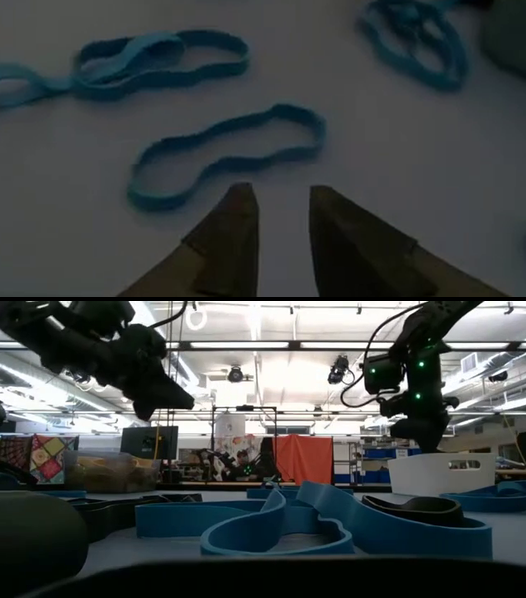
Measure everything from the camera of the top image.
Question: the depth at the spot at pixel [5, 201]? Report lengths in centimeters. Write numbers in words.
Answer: Twenty-six centimetres.

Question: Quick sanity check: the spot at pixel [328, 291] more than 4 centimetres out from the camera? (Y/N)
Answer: Y.

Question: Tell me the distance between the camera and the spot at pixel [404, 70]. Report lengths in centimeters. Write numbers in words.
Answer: Forty-five centimetres.

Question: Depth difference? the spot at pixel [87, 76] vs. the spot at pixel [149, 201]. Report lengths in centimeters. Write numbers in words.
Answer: Six centimetres.

